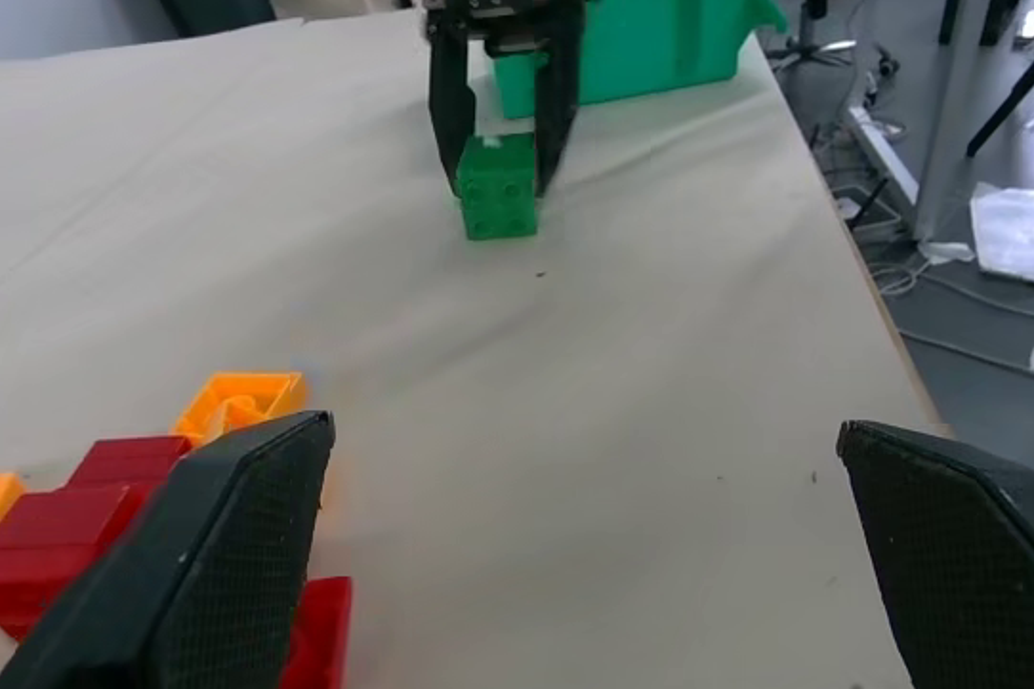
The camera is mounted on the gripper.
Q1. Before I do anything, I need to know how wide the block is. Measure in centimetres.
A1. approximately 3.4 centimetres

